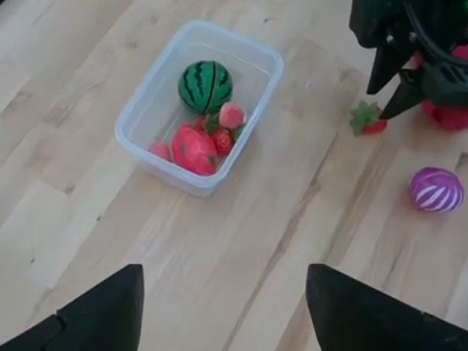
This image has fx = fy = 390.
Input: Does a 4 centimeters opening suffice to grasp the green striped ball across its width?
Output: no
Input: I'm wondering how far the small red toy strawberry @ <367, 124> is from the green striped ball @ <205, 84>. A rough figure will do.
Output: 20 centimeters
